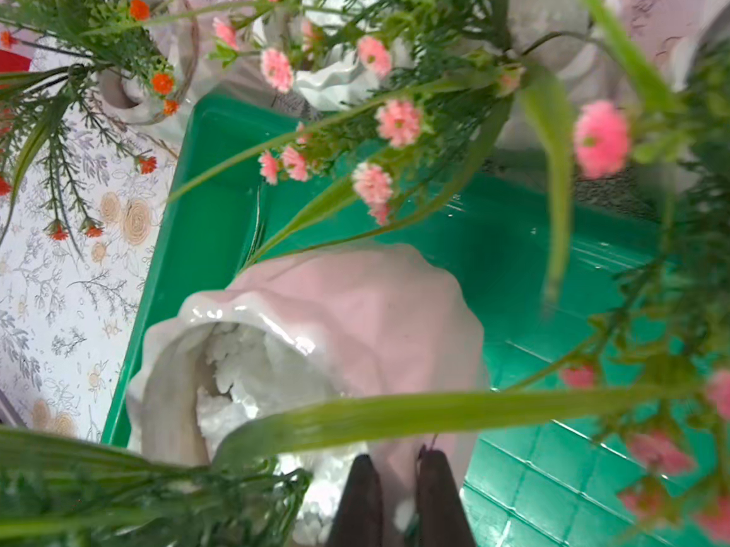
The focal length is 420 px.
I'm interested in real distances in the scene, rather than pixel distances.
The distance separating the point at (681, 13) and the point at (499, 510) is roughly 25.6 cm.
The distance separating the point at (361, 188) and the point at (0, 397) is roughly 55.4 cm.
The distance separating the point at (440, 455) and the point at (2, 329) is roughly 56.0 cm.
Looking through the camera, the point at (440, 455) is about 9.3 cm away.
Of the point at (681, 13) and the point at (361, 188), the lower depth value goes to the point at (361, 188).
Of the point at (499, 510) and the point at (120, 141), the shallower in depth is the point at (499, 510).
